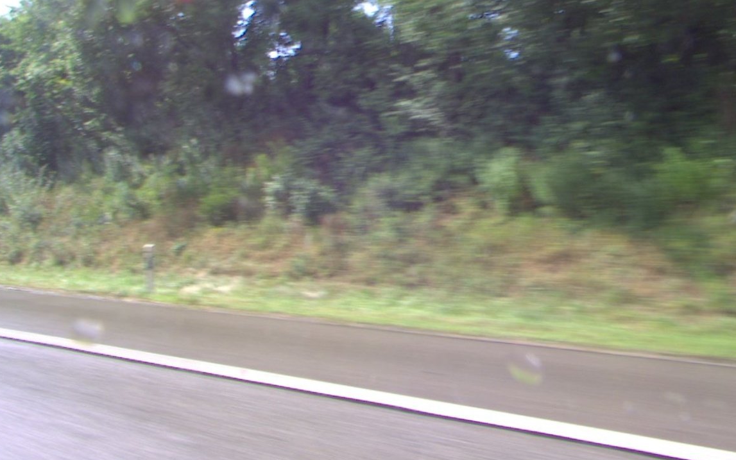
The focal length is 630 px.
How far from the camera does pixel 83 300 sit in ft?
38.4

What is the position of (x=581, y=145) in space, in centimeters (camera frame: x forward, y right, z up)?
(1283, 441, 168)

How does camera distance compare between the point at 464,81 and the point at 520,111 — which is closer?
the point at 520,111

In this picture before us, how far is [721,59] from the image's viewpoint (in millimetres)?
14154

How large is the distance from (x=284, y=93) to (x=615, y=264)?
1245 cm

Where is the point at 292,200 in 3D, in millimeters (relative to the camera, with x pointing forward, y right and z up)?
(15782, -1880, 714)

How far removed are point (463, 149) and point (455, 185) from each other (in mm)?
1252

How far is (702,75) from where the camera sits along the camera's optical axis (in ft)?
42.8

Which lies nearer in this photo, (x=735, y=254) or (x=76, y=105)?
(x=735, y=254)

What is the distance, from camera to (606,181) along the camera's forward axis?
38.1ft

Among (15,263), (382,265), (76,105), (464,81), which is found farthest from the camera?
(76,105)

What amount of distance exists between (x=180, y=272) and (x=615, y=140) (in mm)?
10632

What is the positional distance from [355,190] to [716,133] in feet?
26.7

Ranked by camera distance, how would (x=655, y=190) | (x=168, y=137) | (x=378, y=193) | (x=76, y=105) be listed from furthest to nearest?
(x=76, y=105)
(x=168, y=137)
(x=378, y=193)
(x=655, y=190)

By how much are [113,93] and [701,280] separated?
2238 cm

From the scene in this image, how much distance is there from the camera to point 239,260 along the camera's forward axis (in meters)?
15.2

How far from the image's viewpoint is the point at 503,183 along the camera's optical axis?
1280 centimetres

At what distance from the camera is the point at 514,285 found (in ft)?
36.5

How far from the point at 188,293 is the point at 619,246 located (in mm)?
8039

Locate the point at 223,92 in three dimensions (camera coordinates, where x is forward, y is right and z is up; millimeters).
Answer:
(21998, -5011, 4594)

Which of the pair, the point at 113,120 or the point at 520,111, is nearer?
the point at 520,111

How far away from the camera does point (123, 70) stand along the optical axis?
26.8 m

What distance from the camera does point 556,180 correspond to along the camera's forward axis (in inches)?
464
